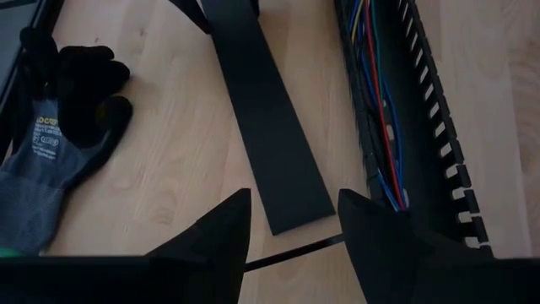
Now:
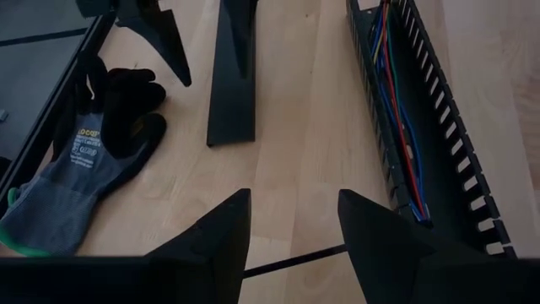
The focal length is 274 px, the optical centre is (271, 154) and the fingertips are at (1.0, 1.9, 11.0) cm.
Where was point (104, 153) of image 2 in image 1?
[66, 143]
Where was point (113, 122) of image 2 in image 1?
[72, 109]
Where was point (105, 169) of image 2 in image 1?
[69, 160]
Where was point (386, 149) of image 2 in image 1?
[361, 133]
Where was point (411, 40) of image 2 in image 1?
[396, 1]
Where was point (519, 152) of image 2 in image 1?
[510, 129]
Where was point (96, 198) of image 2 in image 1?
[63, 191]
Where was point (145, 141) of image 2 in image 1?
[108, 129]
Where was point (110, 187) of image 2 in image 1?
[76, 180]
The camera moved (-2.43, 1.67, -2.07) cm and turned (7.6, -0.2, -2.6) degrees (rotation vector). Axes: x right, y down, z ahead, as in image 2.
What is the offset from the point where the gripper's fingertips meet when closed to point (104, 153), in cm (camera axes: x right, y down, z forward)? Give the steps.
Same point in image 1: (66, 143)
Lens distortion: small
Corrected for the turn = (66, 143) rotated by (-7.6, 0.2, 2.6) degrees = (67, 170)
Parallax in x = 67 - 104 = -37 px
Pixels from centre = 67 - 271 = -204 px
Depth = (focal length × move right - pixels from centre × move ahead) / parallax = (274 × (-2.43) - (-204) × (-2.07)) / (-37) = (-665.82 - 422.28) / (-37) = -1088.1 / (-37) = 29.4 cm
Right of the camera ≈ -18.1 cm
Down from the camera ≈ -0.2 cm
Offset = (right, down, depth) - fingertips = (-18.1, -0.2, 29.4) - (1.0, 1.9, 11.0) = (-19.1, -2.1, 18.4) cm
Between the fingers? no
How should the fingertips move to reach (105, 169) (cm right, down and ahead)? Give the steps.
Same point in image 1: (69, 160)
Lens distortion: small
Corrected for the turn = (69, 160) rotated by (-7.6, 0.2, 2.6) degrees = (68, 187)
Parallax in x = 68 - 105 = -37 px
Pixels from centre = 68 - 271 = -203 px
Depth = (focal length × move right - pixels from centre × move ahead) / parallax = (274 × (-2.43) - (-203) × (-2.07)) / (-37) = (-665.82 - 420.21) / (-37) = -1086.03 / (-37) = 29.4 cm
Right of the camera ≈ -18.1 cm
Down from the camera ≈ 1.6 cm
Offset = (right, down, depth) - fingertips = (-18.1, 1.6, 29.4) - (1.0, 1.9, 11.0) = (-19.1, -0.3, 18.4) cm
Between the fingers? no
